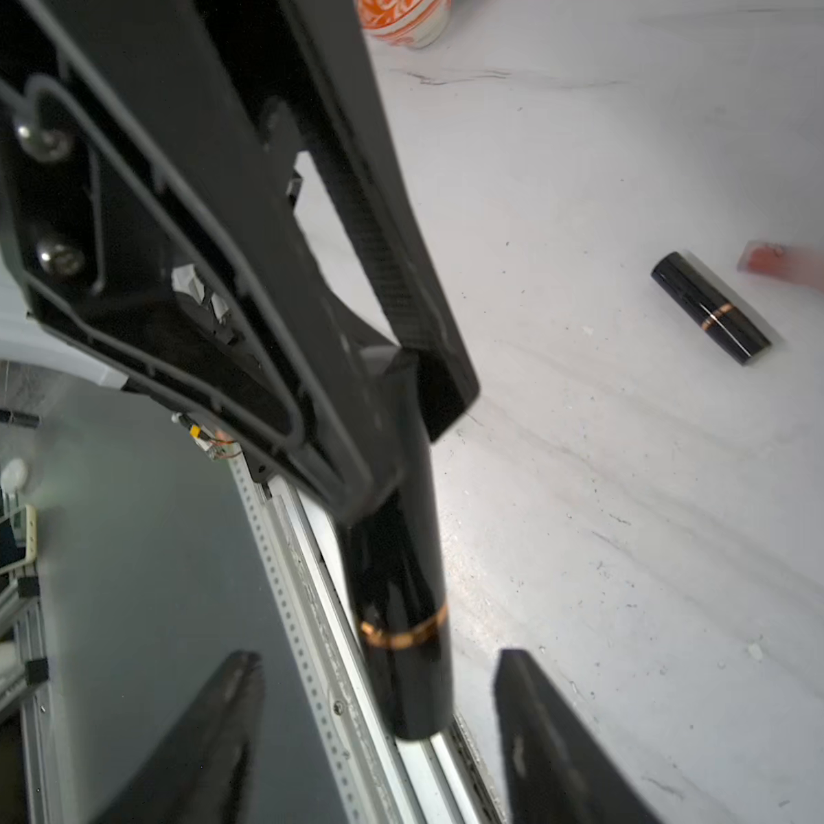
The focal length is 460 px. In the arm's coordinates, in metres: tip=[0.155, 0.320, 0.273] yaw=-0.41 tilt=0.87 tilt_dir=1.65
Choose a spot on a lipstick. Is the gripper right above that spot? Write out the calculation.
Lipstick: at (705, 304)
Going straight down, the gripper lands at: (567, 592)
Gap right in the image ≈ 0.100 m
Gap up in the image ≈ 0.161 m
Image right, in the arm's axes = (cos(yaw), sin(yaw)) = (cos(-0.41), sin(-0.41)) = (0.917, -0.399)
Image up, in the arm's axes = (-sin(yaw), cos(yaw)) = (0.399, 0.917)
Move = gap right * image right + gap up * image up = 0.100 * (0.917, -0.399) + 0.161 * (0.399, 0.917) = (0.156, 0.108) m
New position = tip + move = (0.155, 0.320) + (0.156, 0.108) = (0.311, 0.428) m
Distance to move = sqrt(0.156^2 + 0.108^2) = 0.190 m
Lined up (within 0.02 m)? 0.190 >= 0.02, so no
